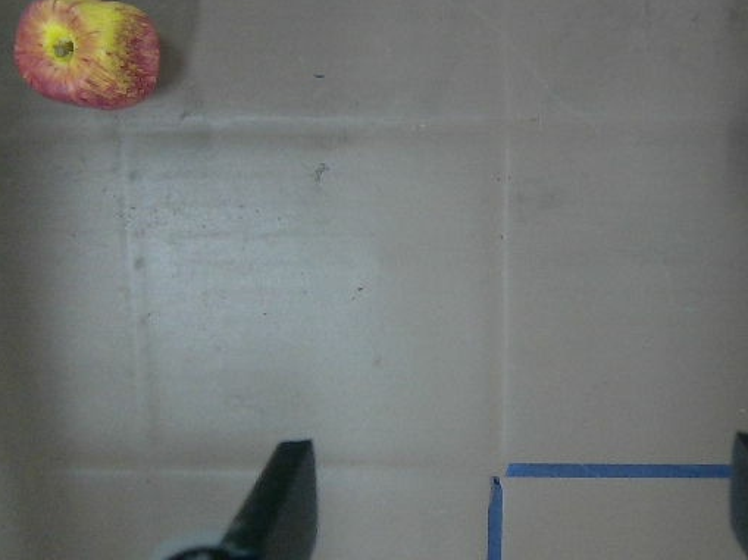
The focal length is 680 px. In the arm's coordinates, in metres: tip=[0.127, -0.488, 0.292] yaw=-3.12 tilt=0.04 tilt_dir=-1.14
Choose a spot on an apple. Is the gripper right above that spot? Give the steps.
Apple: at (85, 49)
Where the gripper would land: (497, 265)
Offset right in the picture ≈ -0.223 m
Offset up in the picture ≈ 0.137 m
Picture right, in the arm's axes = (cos(yaw), sin(yaw)) = (cos(-3.12), sin(-3.12)) = (-1.000, -0.022)
Picture up, in the arm's axes = (-sin(yaw), cos(yaw)) = (0.022, -1.000)
Move = offset right × picture right + offset up × picture up = -0.223 × (-1.000, -0.022) + 0.137 × (0.022, -1.000) = (0.226, -0.132) m
Goal = tip + move = (0.127, -0.488) + (0.226, -0.132) = (0.353, -0.620) m
Distance to move = √(0.226² + (-0.132)²) = 0.262 m
Lined up (within 0.02 m)? 0.262 ≥ 0.02, so no
